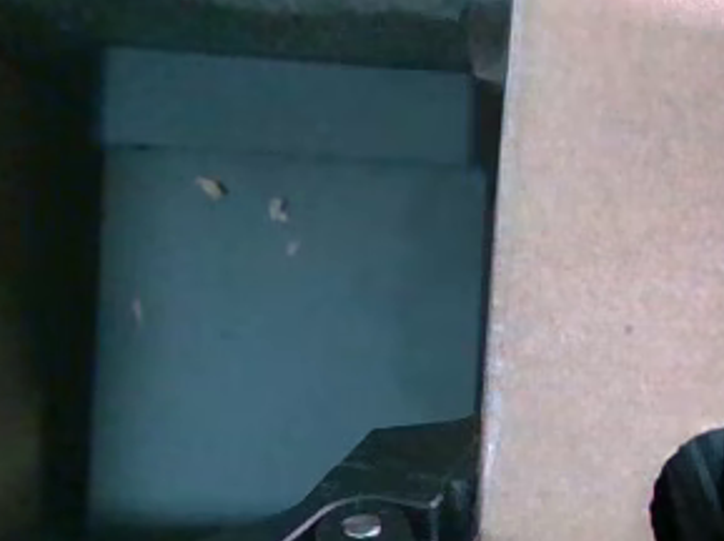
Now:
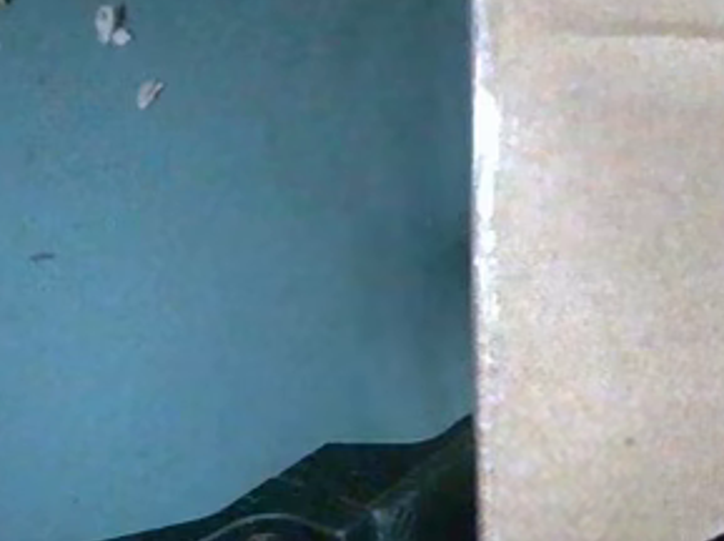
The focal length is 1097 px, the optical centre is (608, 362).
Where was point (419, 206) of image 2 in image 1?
[442, 320]
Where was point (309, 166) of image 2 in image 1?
[380, 293]
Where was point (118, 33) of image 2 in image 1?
[281, 214]
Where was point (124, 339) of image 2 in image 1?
[265, 387]
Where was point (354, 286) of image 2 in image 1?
[400, 365]
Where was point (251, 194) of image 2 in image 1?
[346, 307]
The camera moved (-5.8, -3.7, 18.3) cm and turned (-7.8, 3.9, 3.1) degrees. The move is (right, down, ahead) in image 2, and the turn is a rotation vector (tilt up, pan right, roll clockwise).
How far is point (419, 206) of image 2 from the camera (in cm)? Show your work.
In image 1: (442, 320)
Lens distortion: small
Corrected for the turn = (442, 320) rotated by (7.8, -3.9, -3.1) degrees = (355, 179)
Parallax in x = 355 - 419 = -64 px
Pixels from centre = 355 - 608 = -253 px
Depth = (focal length · move right - pixels from centre · move ahead) / parallax = (1097 · (-5.8) - (-253) · 18.3) / (-64) = (-6362.6 - (-4629.9)) / (-64) = -1732.7 / (-64) = 27.1 cm
